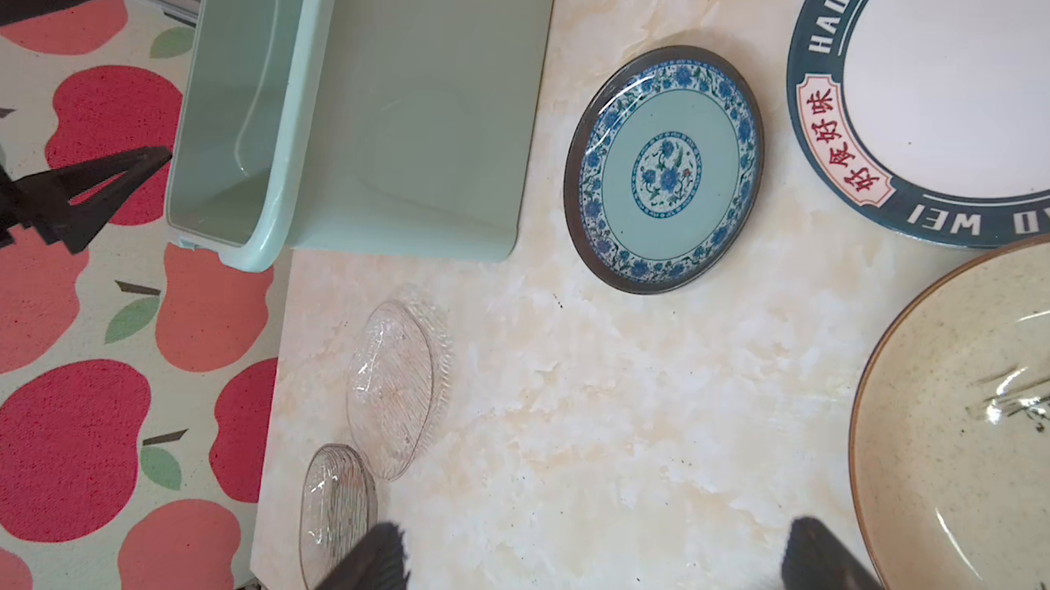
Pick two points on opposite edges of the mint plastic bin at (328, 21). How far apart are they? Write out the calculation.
True size ≈ 29.3 cm
Edges: (203, 2), (543, 54)
Apparent size = √((543 − 203)² + (54 − 2)²) = 344 px
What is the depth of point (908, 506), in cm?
23.5
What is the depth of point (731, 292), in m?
0.317
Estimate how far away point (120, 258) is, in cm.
65.7
